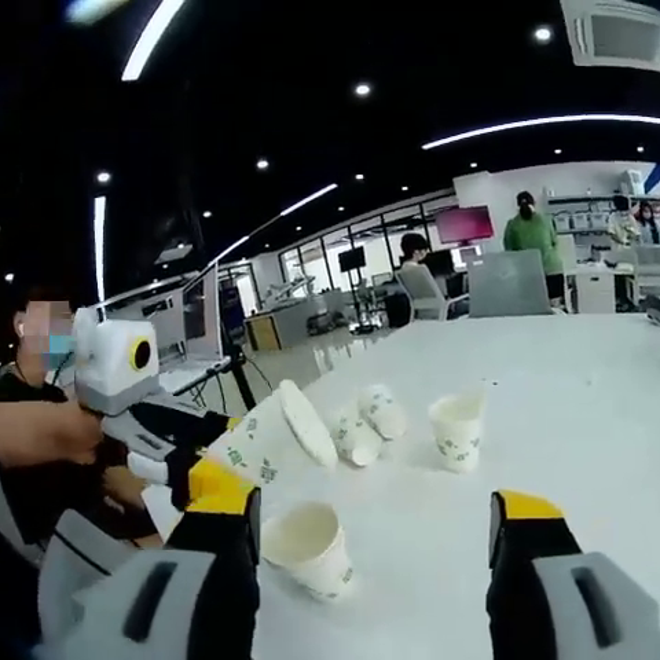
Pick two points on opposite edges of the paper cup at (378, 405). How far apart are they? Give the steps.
Actual size ≈ 10.6 cm
Opposite edges: (366, 387), (399, 438)
Size in the image = √((399 - 366)² + (438 - 387)²) = 61 px
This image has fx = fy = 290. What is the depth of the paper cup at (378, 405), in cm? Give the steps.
Depth = focal length × actual size / size in the image = 290 × 10.6 / 61 = 50.4 cm
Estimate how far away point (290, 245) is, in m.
5.595
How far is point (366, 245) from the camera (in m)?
5.595
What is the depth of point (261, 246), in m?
5.478
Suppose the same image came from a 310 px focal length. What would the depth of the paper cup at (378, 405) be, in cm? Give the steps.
Depth = focal length × actual size / size in the image = 310 × 10.6 / 61 = 53.9 cm
